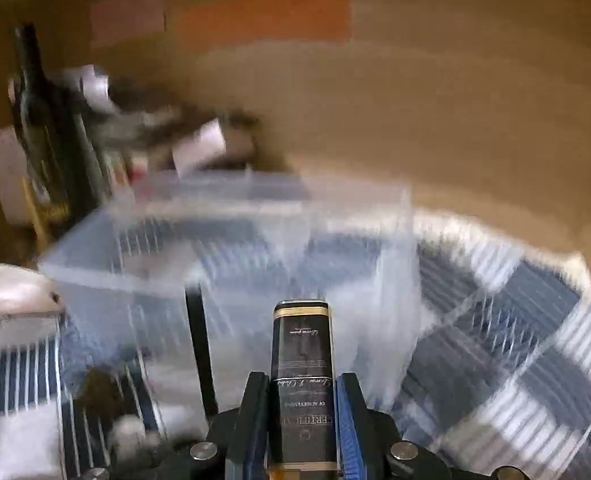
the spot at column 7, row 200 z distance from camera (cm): 38.7
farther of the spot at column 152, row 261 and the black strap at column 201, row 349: spot at column 152, row 261
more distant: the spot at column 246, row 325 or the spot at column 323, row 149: spot at column 323, row 149
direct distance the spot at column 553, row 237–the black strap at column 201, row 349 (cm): 39.5
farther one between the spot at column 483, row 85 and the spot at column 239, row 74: spot at column 239, row 74
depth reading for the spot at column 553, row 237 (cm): 33.5
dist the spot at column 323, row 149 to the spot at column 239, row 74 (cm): 13.8
